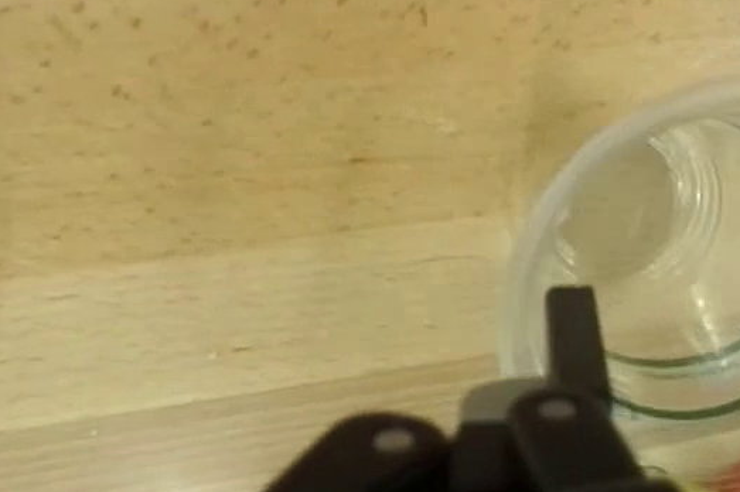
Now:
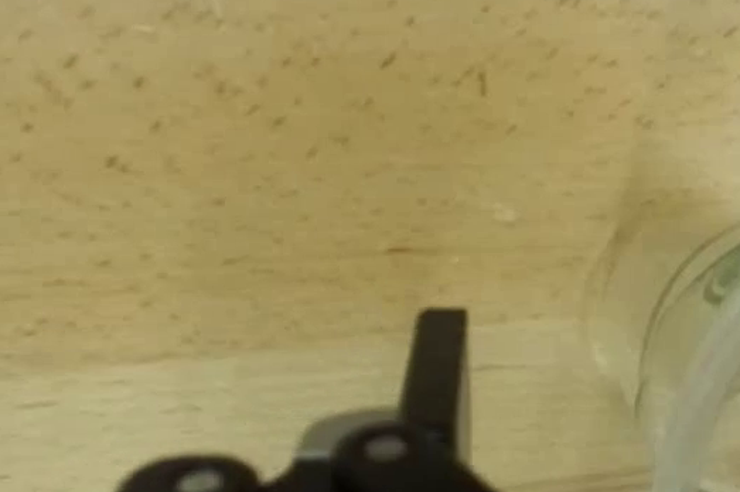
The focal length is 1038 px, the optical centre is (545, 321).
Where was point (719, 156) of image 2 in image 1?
[628, 72]
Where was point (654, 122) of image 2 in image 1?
[571, 44]
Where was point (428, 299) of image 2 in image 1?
[386, 200]
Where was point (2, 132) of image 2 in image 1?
[24, 68]
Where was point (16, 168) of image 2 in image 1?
[37, 98]
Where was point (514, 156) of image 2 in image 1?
[453, 77]
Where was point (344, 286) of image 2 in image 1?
[315, 191]
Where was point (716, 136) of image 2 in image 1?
[625, 55]
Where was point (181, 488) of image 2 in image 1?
on the gripper
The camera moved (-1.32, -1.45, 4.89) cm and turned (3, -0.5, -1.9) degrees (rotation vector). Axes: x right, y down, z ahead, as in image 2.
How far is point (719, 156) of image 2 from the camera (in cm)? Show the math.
Match in image 1: (628, 72)
Lens distortion: small
Corrected for the turn = (628, 72) rotated by (-3, 0.5, 1.9) degrees = (643, 132)
Disparity in x = 643 − 719 = -76 px
Pixels from centre = 643 − 545 = 98 px
Depth = (focal length × move right − pixels from centre × move ahead) ÷ disparity = (1038 × (-1.32) − 98 × 4.89) ÷ (-76) = (-1370.16 − 479.22) ÷ (-76) = -1849.38 ÷ (-76) = 24.3 cm
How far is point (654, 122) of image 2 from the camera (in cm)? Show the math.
Match in image 1: (571, 44)
Lens distortion: small
Corrected for the turn = (571, 44) rotated by (-3, 0.5, 1.9) degrees = (588, 103)
Disparity in x = 588 − 654 = -66 px
Pixels from centre = 588 − 545 = 43 px
Depth = (focal length × move right − pixels from centre × move ahead) ÷ disparity = (1038 × (-1.32) − 43 × 4.89) ÷ (-66) = (-1370.16 − 210.27) ÷ (-66) = -1580.43 ÷ (-66) = 23.9 cm
